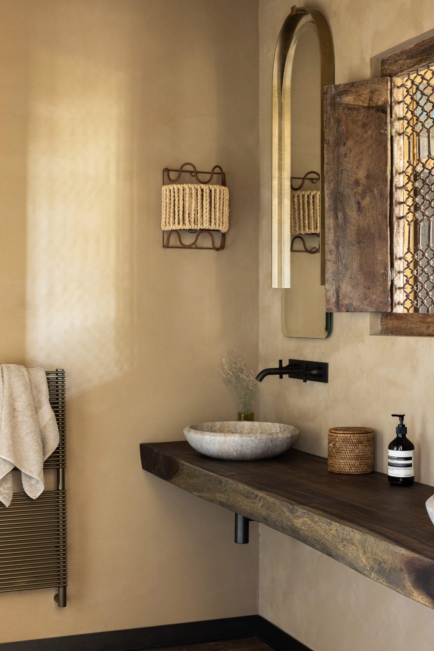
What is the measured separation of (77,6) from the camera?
9.78ft

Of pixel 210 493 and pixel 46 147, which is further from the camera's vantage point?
pixel 46 147

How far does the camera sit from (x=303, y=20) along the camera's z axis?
9.23ft

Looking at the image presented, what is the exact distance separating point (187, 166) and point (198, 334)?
0.71 meters

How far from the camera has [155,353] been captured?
10.2 feet

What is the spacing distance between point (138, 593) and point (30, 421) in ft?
2.82

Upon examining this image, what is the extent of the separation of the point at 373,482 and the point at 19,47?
6.81 ft

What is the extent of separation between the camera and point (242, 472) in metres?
2.41

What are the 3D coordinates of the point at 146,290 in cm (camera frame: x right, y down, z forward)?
(-29, -14, 310)

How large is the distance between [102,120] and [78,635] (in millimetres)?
2041

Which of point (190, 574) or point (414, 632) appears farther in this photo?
point (190, 574)

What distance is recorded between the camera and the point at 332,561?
2.69 meters

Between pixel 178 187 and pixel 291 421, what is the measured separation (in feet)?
3.41

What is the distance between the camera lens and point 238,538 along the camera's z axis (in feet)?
8.34

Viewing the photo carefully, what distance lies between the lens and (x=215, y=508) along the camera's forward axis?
3179 millimetres

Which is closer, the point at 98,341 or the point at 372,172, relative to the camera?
the point at 372,172

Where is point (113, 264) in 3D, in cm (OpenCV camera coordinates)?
(-42, -25, 304)

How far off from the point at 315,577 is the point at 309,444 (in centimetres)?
49

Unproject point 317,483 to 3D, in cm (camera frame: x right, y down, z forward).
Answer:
(30, 47, 222)

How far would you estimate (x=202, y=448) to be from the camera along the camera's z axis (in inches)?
103

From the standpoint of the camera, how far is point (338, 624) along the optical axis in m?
2.64
